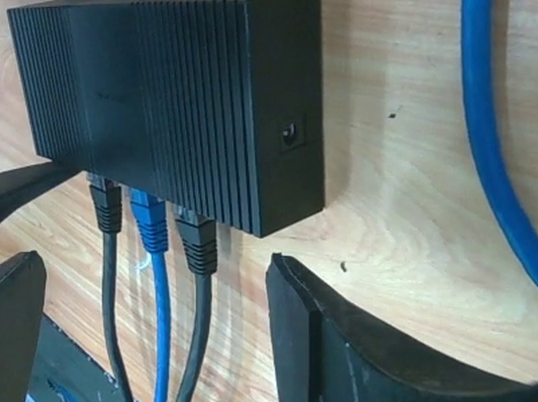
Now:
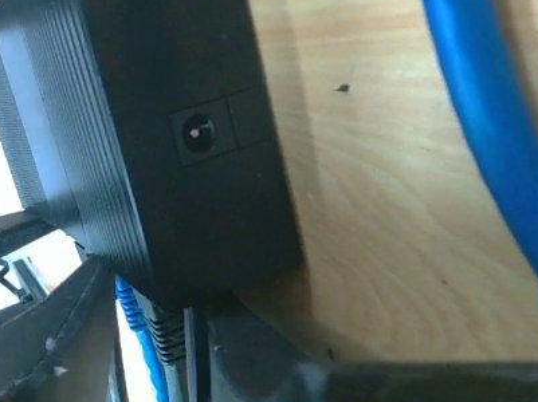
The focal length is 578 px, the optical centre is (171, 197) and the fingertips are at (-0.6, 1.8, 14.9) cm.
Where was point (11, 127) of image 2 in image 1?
[54, 89]
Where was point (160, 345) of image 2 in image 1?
[198, 262]
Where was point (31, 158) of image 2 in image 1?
[81, 120]
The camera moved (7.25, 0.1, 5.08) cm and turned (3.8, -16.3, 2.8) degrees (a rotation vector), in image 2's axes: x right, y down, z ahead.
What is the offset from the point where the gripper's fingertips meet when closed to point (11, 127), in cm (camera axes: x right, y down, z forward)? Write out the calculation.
Match in image 1: (54, 89)
Lens distortion: small
Without the rotation = (54, 89) rotated by (-3.8, 16.3, -2.8) degrees = (216, 132)
Parallax in x = 216 - 11 = 205 px
Pixels from centre = 216 - 171 = 45 px
Depth = (focal length * move right - pixels from centre * move ahead) / parallax = (578 * 7.25 - 45 * 5.08) / 205 = (4190.5 - 228.6) / 205 = 3961.9 / 205 = 19.3 cm
Right of the camera = (x - centre x) * depth / focal length = (11 - 171) * 19.3 / 578 = -5.3 cm
Down from the camera = (y - centre y) * depth / focal length = (127 - 197) * 19.3 / 578 = -2.3 cm
Offset = (right, down, depth) - fingertips = (-5.3, -2.3, 19.3) - (-0.6, 1.8, 14.9) = (-4.7, -4.1, 4.4) cm
Between the fingers? no
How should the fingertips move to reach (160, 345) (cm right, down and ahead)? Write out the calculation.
Match in image 1: (198, 262)
Lens distortion: small
Without the rotation = (198, 262) rotated by (-3.8, 16.3, -2.8) degrees = (375, 301)
Parallax in x = 375 - 160 = 215 px
Pixels from centre = 375 - 171 = 204 px
Depth = (focal length * move right - pixels from centre * move ahead) / parallax = (578 * 7.25 - 204 * 5.08) / 215 = (4190.5 - 1036.32) / 215 = 3154.18 / 215 = 14.7 cm
Right of the camera = (x - centre x) * depth / focal length = (160 - 171) * 14.7 / 578 = -0.3 cm
Down from the camera = (y - centre y) * depth / focal length = (345 - 197) * 14.7 / 578 = 3.8 cm
Offset = (right, down, depth) - fingertips = (-0.3, 3.8, 14.7) - (-0.6, 1.8, 14.9) = (0.3, 2.0, -0.2) cm
Between the fingers? maybe
